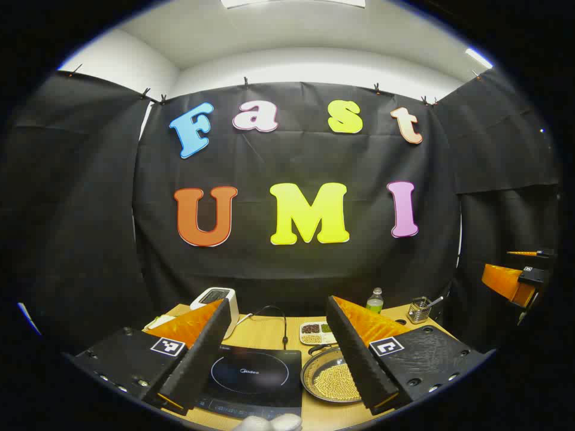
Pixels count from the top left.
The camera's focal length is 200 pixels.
<question>How far is the green bottle located at x=375, y=300 from where the picture was taken?
(A) 0.214 m
(B) 0.548 m
(C) 0.343 m</question>
<answer>B</answer>
<question>the small divided dish located at x=317, y=333 vs the point at x=271, y=220, which is further away
(A) the small divided dish located at x=317, y=333
(B) the point at x=271, y=220</question>
<answer>B</answer>
<question>Figure out the depth difference between the point at x=391, y=259 and the closer point at x=263, y=322
(A) 0.368 m
(B) 0.144 m
(C) 0.231 m</question>
<answer>B</answer>
<question>Ranking the point at x=392, y=197 and the point at x=169, y=342 by distance from the camera, which comes out farther?
(A) the point at x=169, y=342
(B) the point at x=392, y=197</question>
<answer>B</answer>
<question>Can you tell how far the point at x=375, y=193 is from the camera?
(A) 0.839 m
(B) 1.636 m</question>
<answer>A</answer>
<question>Tell me how far into the scene the point at x=263, y=305 sits, measured from the camera.
(A) 0.342 m
(B) 0.227 m
(C) 0.516 m
(D) 0.778 m</question>
<answer>D</answer>
<question>Report the point-to-point distance between the small divided dish located at x=317, y=333 and the green bottle located at x=375, y=300.
(A) 0.491 m
(B) 1.906 m
(C) 0.967 m
(D) 0.249 m</question>
<answer>D</answer>
<question>how far apart the point at x=263, y=322 and the point at x=169, y=342
(A) 0.744 m
(B) 0.483 m
(C) 0.314 m</question>
<answer>A</answer>
